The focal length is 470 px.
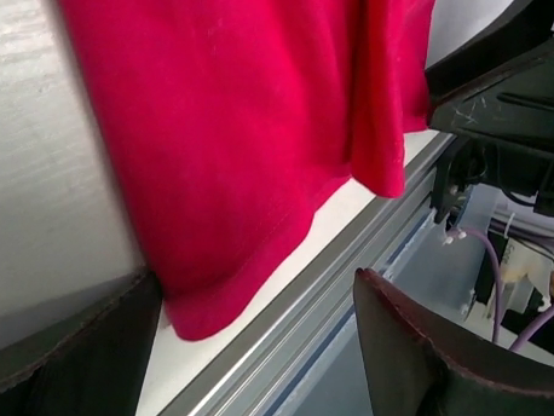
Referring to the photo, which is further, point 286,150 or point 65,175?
point 286,150

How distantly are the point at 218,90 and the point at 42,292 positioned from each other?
0.235 feet

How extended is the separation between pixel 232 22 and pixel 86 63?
4.3 cm

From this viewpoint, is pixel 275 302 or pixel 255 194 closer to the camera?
pixel 255 194

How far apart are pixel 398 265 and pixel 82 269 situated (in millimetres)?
300

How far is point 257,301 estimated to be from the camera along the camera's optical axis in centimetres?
21.4

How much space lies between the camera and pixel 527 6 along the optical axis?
0.260m

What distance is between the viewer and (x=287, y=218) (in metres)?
0.175

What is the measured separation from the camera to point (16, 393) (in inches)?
2.67

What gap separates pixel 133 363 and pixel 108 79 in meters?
0.072

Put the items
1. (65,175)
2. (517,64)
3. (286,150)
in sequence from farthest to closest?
(517,64), (286,150), (65,175)

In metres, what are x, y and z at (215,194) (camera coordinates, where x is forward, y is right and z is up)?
(0.147, -0.019, 0.004)

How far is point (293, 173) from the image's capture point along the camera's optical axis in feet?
0.575

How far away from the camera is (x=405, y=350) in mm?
92

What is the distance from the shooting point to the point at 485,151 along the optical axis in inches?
16.90

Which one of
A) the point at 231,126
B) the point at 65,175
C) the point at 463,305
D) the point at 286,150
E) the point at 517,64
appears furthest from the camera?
the point at 463,305

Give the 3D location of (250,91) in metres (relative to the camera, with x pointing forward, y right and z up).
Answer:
(0.146, -0.008, 0.036)

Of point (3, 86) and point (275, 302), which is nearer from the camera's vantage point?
point (3, 86)

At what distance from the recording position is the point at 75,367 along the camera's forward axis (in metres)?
0.088

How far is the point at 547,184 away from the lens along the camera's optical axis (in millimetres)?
401

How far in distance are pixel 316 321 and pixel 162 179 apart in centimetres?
17.3

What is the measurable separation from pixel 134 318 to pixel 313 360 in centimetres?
19.2

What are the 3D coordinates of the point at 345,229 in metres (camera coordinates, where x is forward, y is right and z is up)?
(0.271, 0.039, -0.012)
